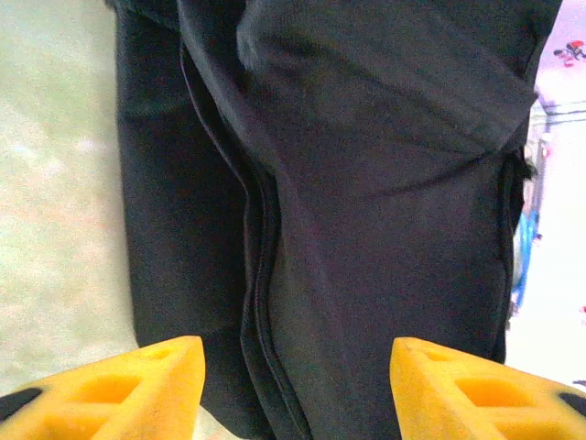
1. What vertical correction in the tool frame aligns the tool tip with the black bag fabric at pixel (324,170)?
About 0.004m up.
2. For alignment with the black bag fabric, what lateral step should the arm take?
0.013m to the right, more or less.
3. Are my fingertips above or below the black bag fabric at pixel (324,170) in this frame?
In the frame, the fingertips are below the black bag fabric at pixel (324,170).
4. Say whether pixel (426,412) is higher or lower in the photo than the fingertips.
Pixel (426,412) is lower in the photo.
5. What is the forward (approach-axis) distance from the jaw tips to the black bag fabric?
0.106m forward.
